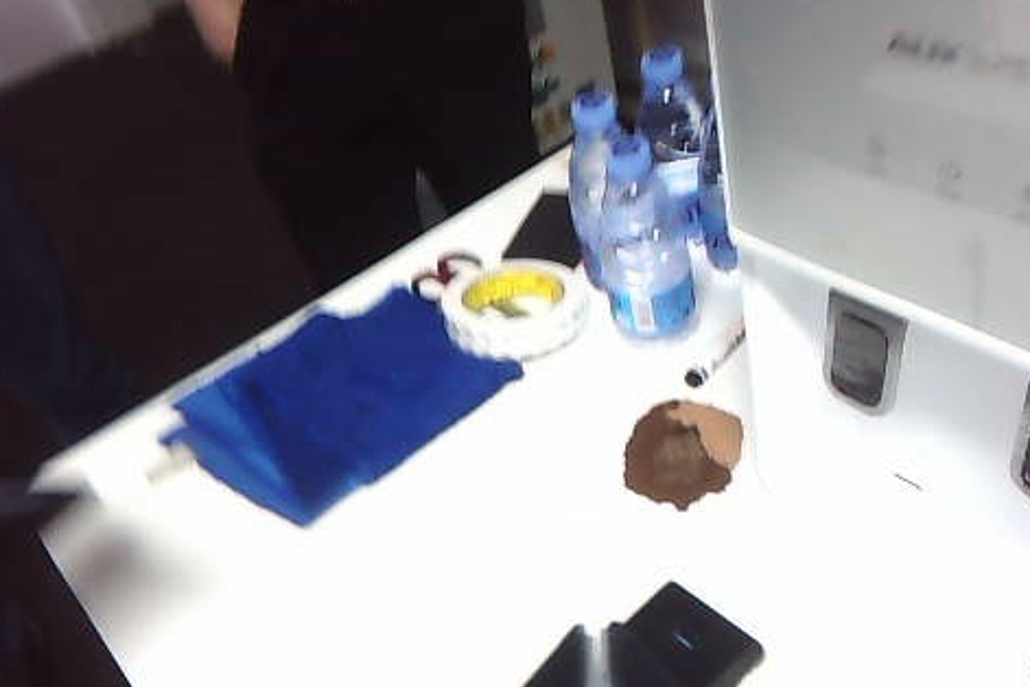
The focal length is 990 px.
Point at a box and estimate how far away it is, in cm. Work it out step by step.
Position in the image: (687, 644)
Endpoints: (651, 600), (736, 685)
Apparent span = sqrt((736 - 651)^2 + (685 - 600)^2) = 120 px
True span: about 6.7 cm
Distance = focal length * true span / apparent span = 990 * 6.7 / 120 = 55.3 cm
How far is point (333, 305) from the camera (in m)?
0.89
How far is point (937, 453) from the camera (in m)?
0.55
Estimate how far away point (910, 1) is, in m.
0.33
